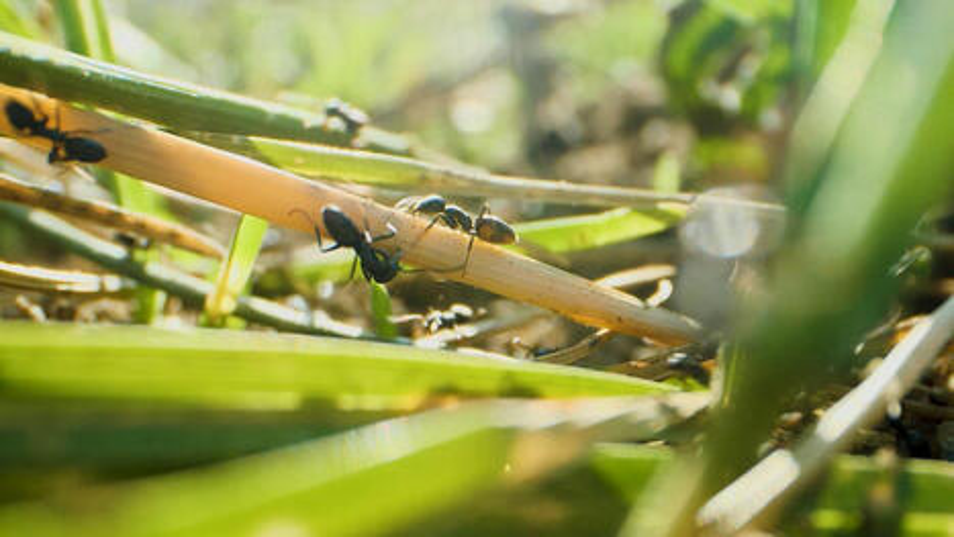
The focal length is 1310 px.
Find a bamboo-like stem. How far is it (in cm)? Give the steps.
Location: (448, 174)
Opposite edges: (182, 133), (783, 211)
Apparent size = √((783 − 182)² + (211 − 133)²) = 606 px
Actual size ≈ 4.1 cm
Distance = focal length × actual size / apparent size = 1310 × 4.1 / 606 = 8.9 cm
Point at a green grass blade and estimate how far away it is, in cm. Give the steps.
Location: (597, 229)
Opposite edges: (521, 237), (685, 213)
Apparent size = √((685 − 521)² + (237 − 213)²) = 166 px
Actual size ≈ 1.2 cm
Distance = focal length × actual size / apparent size = 1310 × 1.2 / 166 = 9.5 cm
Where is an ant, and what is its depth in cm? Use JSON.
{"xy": [462, 221], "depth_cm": 8.8}
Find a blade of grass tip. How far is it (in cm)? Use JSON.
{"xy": [235, 268], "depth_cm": 8.8}
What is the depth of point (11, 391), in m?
0.058
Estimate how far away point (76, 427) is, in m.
0.058
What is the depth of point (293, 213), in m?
0.079
